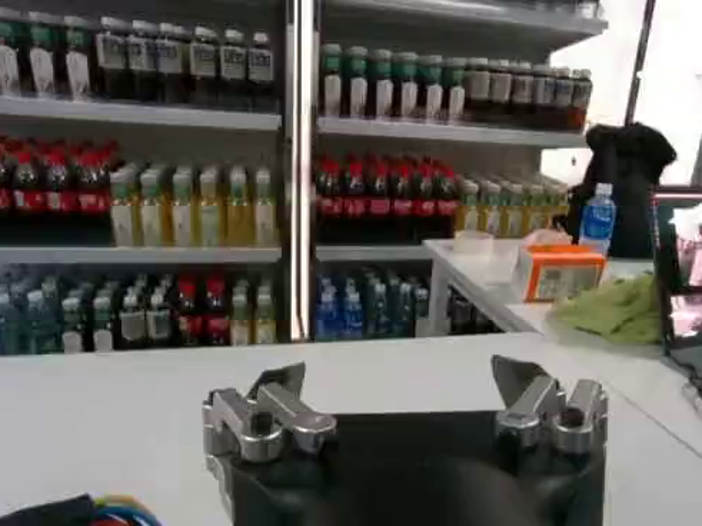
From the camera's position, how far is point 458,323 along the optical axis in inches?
59.79

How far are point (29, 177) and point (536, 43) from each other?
5.212ft

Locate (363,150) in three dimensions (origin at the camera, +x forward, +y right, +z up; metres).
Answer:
(1.635, 0.047, 0.384)

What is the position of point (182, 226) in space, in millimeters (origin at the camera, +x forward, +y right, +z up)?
(1312, -450, 97)

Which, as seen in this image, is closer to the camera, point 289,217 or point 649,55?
point 289,217

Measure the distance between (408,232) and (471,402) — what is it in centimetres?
95.5

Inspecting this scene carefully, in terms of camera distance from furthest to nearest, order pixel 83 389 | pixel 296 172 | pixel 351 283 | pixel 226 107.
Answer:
1. pixel 351 283
2. pixel 226 107
3. pixel 296 172
4. pixel 83 389

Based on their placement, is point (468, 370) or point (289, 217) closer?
point (468, 370)

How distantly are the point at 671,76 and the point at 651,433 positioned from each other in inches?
88.13

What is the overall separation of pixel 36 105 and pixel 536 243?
3.916 feet

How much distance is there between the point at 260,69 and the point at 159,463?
1.109m

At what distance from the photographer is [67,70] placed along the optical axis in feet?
3.972

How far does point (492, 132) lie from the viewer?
4.513 ft

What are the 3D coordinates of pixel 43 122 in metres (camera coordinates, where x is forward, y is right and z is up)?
(1.482, -0.910, 0.417)

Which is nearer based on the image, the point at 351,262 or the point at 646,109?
the point at 351,262

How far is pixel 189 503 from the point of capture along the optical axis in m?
0.374

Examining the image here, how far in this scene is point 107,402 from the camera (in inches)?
19.72

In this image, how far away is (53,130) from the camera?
1493 millimetres

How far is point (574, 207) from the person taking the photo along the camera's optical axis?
49.07 inches

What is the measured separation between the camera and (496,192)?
4.720 feet

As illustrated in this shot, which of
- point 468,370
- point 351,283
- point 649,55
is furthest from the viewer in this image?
point 649,55

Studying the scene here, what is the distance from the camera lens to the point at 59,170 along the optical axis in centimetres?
124.8

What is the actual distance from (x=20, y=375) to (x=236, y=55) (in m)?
0.979
